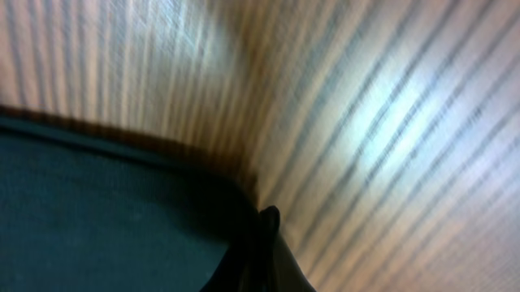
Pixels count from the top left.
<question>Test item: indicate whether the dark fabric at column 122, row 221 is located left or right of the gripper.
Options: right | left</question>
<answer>left</answer>
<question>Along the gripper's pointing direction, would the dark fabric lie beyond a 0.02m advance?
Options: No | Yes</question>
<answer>No</answer>
